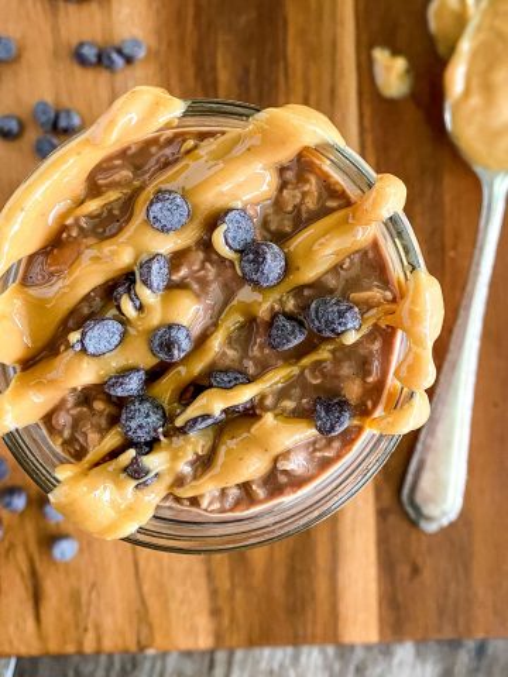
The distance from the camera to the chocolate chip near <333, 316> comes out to 12 in.
